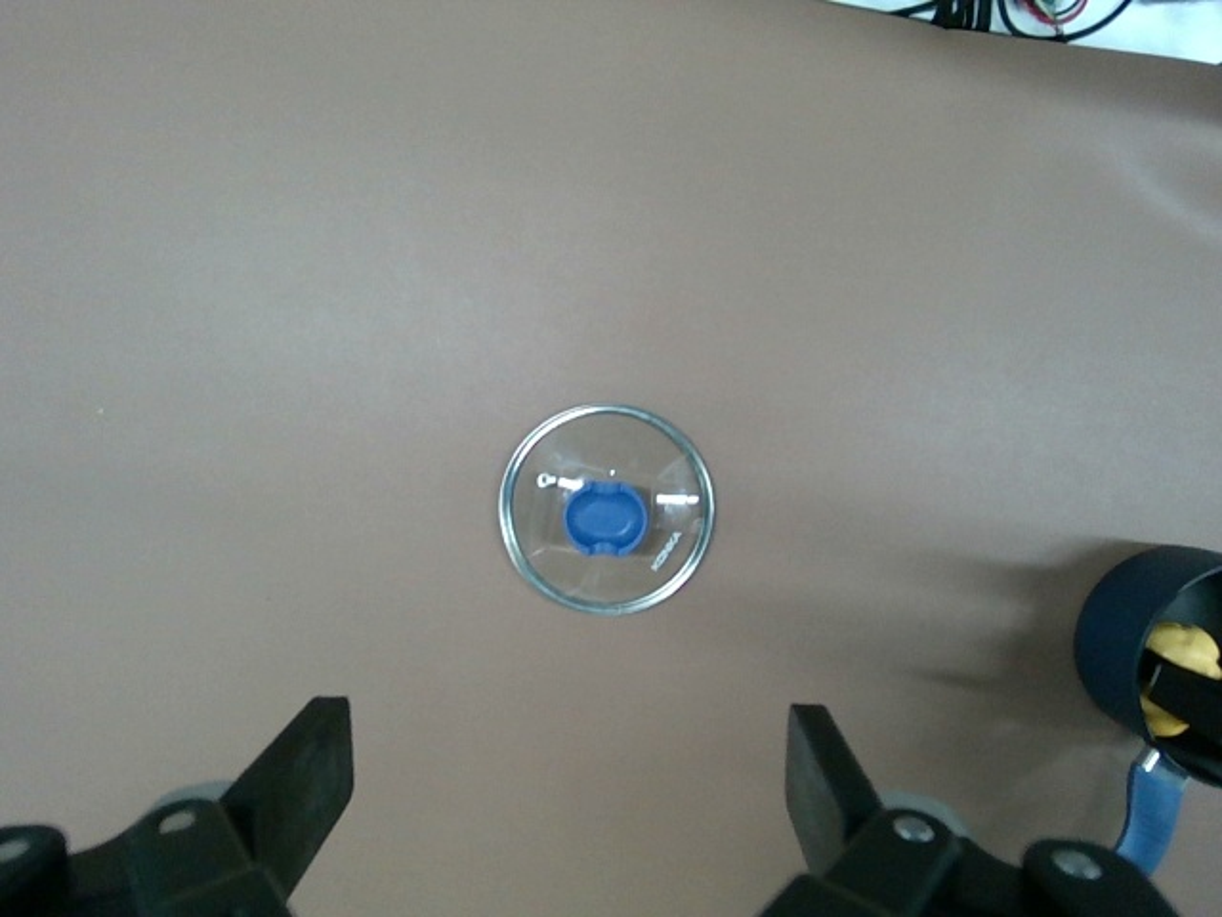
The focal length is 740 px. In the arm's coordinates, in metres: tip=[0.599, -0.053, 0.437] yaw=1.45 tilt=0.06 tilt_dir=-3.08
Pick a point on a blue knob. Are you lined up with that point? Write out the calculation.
Blue knob: pixel (604, 514)
Going straight down, the gripper lands at: (609, 532)
Offset right in the image ~ -0.004 m
Offset up in the image ~ 0.014 m
Image right, in the arm's axes = (cos(yaw), sin(yaw)) = (cos(1.45), sin(1.45)) = (0.121, 0.993)
Image up, in the arm's axes = (-sin(yaw), cos(yaw)) = (-0.993, 0.121)
Move = offset right * image right + offset up * image up = -0.004 * (0.121, 0.993) + 0.014 * (-0.993, 0.121) = (-0.014, -0.002) m
New position = tip + move = (0.599, -0.053) + (-0.014, -0.002) = (0.585, -0.055) m
Distance to move = sqrt((-0.014)**2 + (-0.002)**2) = 0.014 m
Lined up (within 0.02 m)? 0.014 < 0.02, so yes
